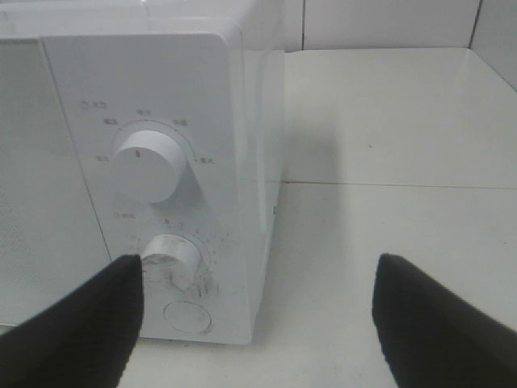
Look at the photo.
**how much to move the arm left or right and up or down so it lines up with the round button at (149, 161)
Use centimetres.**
5.4 centimetres left and 0.7 centimetres up

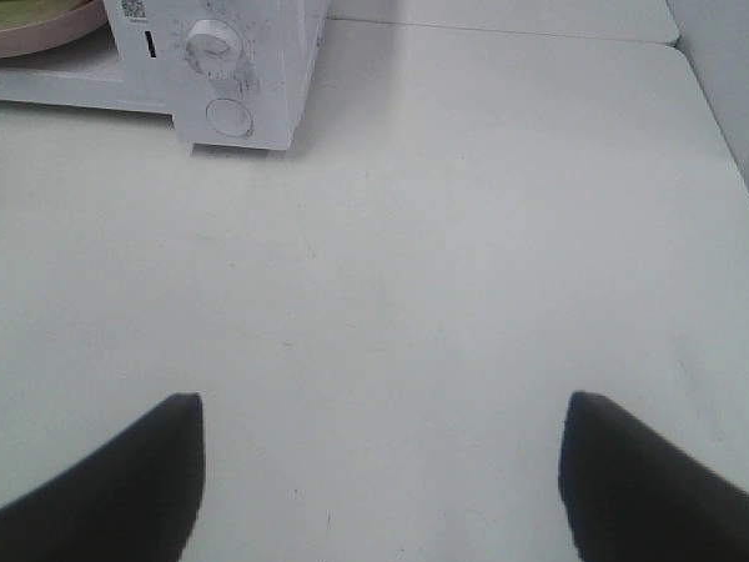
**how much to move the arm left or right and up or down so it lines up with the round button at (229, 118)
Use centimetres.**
11.5 centimetres left and 1.3 centimetres up

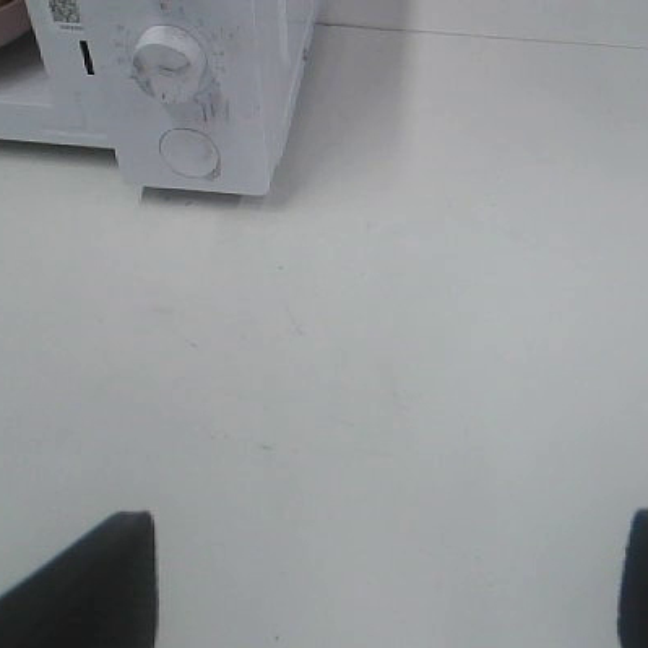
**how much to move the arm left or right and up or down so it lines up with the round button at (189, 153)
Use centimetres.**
11.5 centimetres left and 1.3 centimetres up

